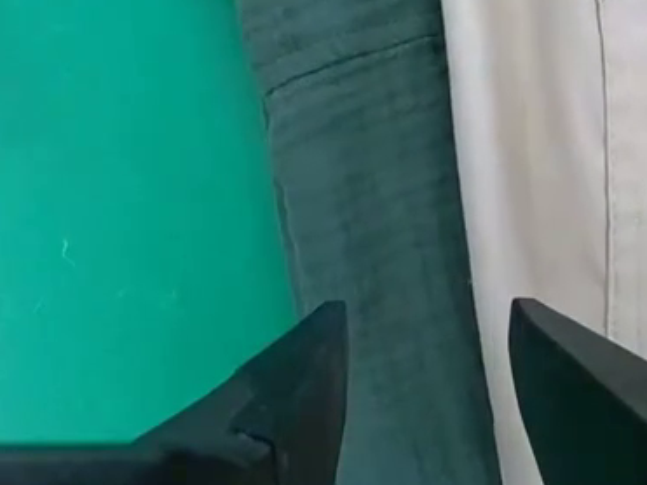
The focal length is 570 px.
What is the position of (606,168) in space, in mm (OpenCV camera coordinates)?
(76, -20, 145)

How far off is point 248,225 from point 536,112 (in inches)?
3.66

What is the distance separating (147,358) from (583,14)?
0.531ft

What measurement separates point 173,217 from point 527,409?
126 mm

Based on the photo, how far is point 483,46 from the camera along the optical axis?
0.468 ft

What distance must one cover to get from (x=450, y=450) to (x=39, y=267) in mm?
135

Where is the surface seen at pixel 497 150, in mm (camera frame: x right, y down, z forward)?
(45, -24, 143)

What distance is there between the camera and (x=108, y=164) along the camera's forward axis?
18.6 cm

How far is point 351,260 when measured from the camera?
15.3cm

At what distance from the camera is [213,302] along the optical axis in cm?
18.2

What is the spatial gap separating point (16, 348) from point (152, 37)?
0.347 ft

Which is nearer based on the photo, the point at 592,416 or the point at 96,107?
the point at 592,416

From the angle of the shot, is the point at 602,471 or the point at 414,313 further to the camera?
the point at 414,313

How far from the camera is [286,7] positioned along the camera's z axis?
0.156m

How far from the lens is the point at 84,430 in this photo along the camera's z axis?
180 mm

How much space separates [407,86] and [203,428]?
11.5 centimetres

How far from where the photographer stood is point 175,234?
18.3 cm

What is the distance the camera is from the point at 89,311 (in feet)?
0.599

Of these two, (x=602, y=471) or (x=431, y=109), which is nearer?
(x=602, y=471)

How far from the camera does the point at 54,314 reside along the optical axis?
183 millimetres

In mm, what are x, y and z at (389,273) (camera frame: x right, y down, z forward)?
(18, 8, 151)
